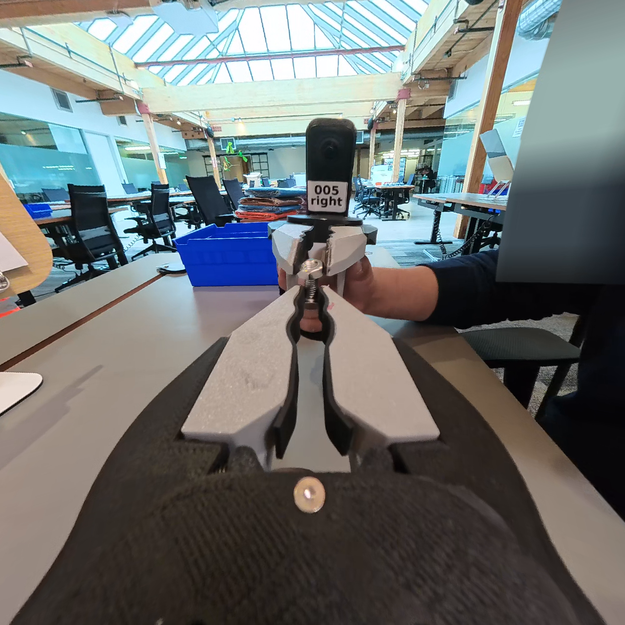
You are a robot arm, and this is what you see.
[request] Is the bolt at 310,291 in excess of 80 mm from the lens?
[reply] Yep.
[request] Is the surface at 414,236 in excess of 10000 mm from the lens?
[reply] Nope.
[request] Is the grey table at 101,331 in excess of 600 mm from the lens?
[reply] Nope.
